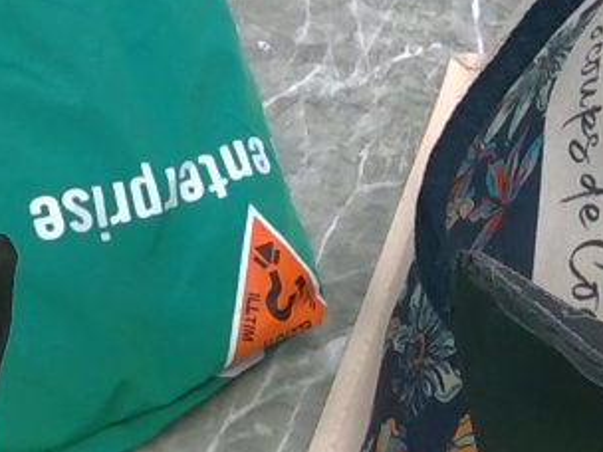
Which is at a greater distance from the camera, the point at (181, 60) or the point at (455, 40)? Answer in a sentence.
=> When the point at (181, 60) and the point at (455, 40) are compared by camera distance, the farther is the point at (455, 40).
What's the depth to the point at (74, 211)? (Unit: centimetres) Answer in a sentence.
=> The z-distance from the camera to the point at (74, 211) is 32.9cm.
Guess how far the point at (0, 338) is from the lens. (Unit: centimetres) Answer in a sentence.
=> The point at (0, 338) has a depth from the camera of 14.2cm.
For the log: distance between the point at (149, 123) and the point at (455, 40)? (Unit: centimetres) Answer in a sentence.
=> From the point at (149, 123) to the point at (455, 40) it is 24.3cm.
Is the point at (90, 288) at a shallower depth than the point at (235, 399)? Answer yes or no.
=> Yes
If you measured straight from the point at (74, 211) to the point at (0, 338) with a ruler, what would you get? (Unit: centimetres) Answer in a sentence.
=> The distance from the point at (74, 211) to the point at (0, 338) is 19.3cm.
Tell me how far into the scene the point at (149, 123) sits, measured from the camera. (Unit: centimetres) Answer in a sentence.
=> The distance from the camera to the point at (149, 123) comes out to 35.0cm.
